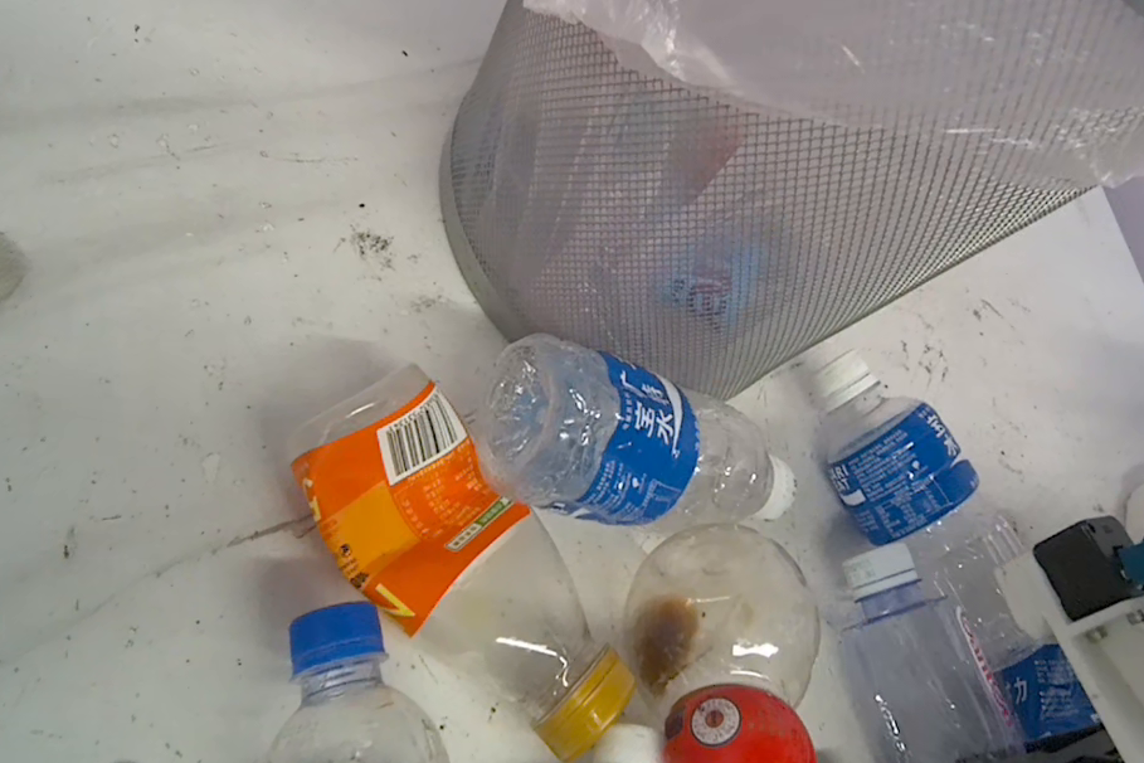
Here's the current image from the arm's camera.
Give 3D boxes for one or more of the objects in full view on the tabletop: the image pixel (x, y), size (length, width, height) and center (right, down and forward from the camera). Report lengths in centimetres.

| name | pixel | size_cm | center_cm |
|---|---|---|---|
| clear plastic bottle | [561, 426] | [14.8, 5.4, 8.0] | [2.8, 3.8, 36.6] |
| clear plastic bottle | [390, 477] | [14.4, 6.2, 4.8] | [-4.5, 6.9, 33.0] |

